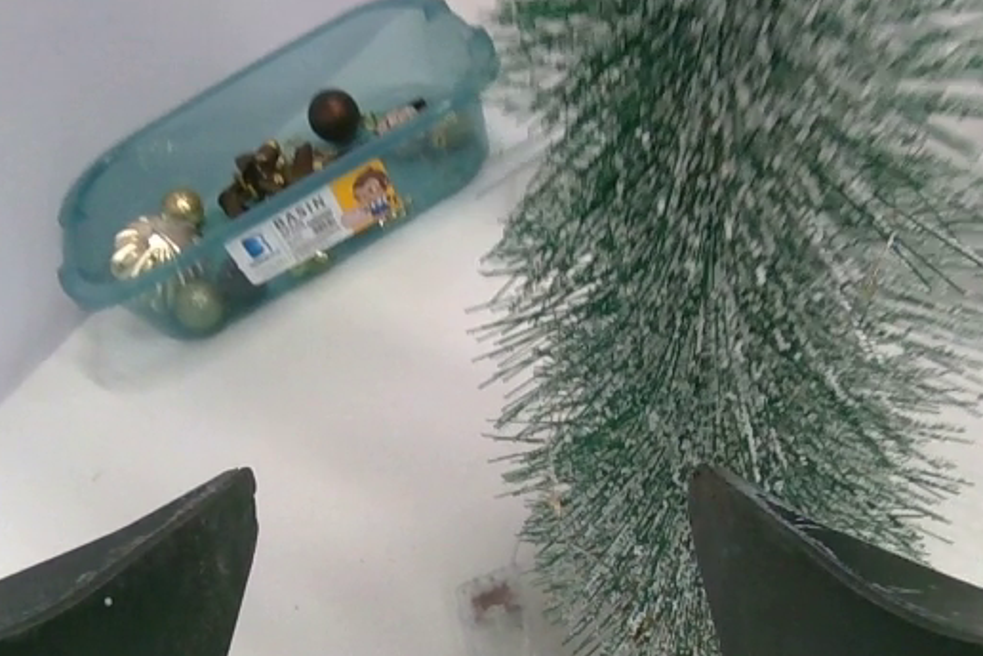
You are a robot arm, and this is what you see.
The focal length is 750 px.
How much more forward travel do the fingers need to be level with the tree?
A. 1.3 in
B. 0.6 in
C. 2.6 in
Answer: A
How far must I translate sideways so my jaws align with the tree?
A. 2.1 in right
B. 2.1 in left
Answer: A
